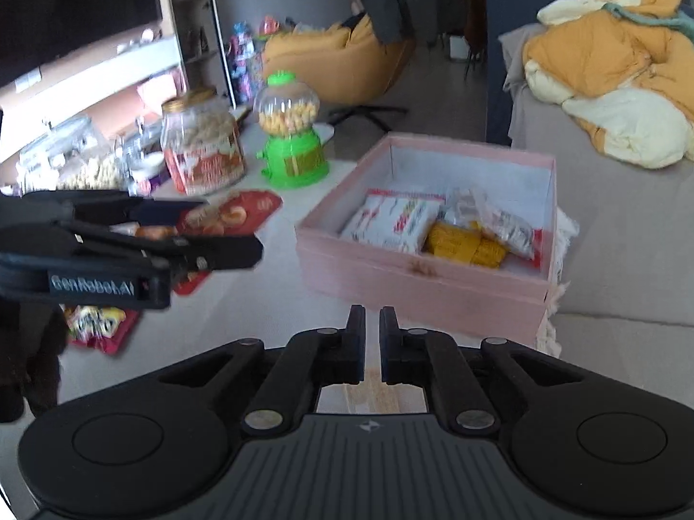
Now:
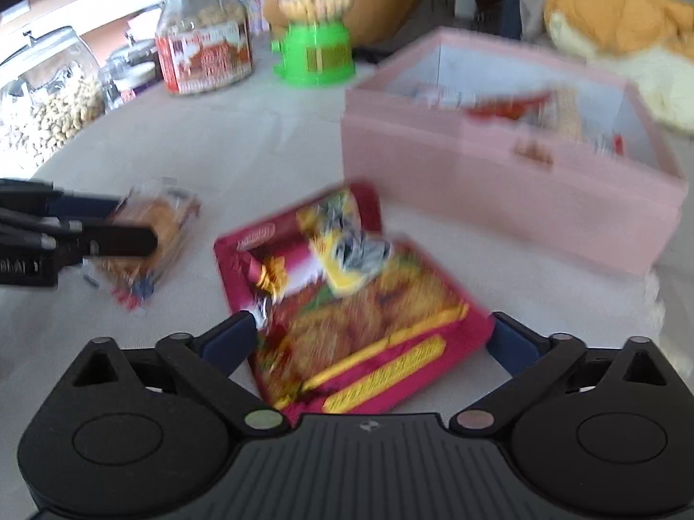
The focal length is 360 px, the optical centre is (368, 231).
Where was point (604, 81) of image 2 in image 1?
[532, 163]
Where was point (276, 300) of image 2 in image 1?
hidden
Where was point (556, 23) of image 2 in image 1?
[531, 72]
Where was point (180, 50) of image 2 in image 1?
[183, 161]
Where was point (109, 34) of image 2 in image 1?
[120, 101]
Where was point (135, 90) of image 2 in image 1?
[150, 181]
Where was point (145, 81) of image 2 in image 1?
[158, 172]
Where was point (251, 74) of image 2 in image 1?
[244, 175]
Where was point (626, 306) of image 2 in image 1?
hidden
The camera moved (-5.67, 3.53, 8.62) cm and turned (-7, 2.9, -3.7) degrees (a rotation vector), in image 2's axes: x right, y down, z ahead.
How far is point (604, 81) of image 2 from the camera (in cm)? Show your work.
In image 1: (532, 163)
Lens distortion: too large to triangulate
Depth ≈ 25.8 cm
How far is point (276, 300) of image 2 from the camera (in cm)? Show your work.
In image 1: hidden, so can't triangulate
Depth ≈ 15.1 cm
